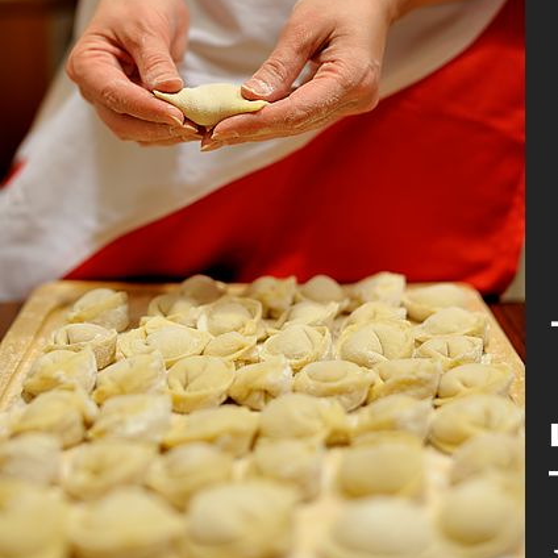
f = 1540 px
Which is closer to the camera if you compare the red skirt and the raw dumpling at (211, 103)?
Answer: The raw dumpling.
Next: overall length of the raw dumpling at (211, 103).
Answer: 6.0 centimetres.
